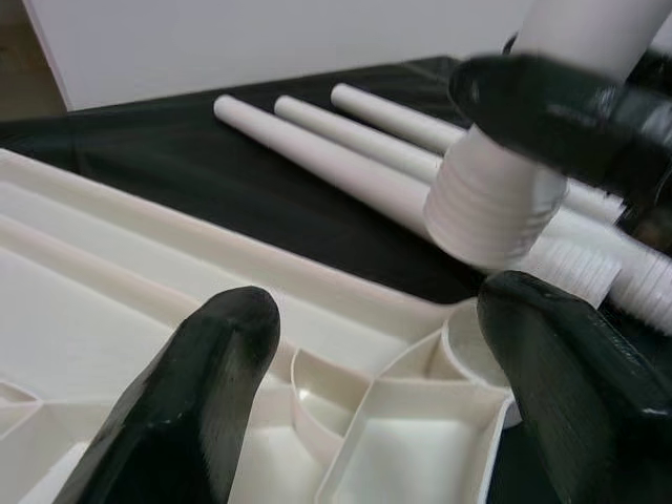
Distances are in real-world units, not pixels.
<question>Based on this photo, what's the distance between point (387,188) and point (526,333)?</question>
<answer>approx. 8.7 inches</answer>
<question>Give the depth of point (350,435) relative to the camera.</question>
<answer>approx. 6.6 inches</answer>
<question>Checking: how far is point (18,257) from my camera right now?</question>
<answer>approx. 10.5 inches</answer>
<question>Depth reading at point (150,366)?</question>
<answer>approx. 2.7 inches</answer>
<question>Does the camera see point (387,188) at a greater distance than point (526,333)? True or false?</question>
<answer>true</answer>
